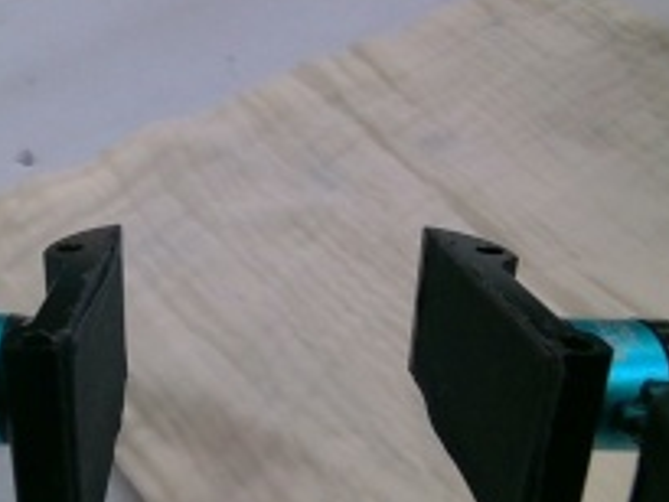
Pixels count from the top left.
### Range to the cloth at [314, 239]?
218 mm

### Range to pixel [63, 324]?
74 mm

### Range to pixel [243, 76]?
249 mm

### Range to pixel [595, 340]?
81 mm

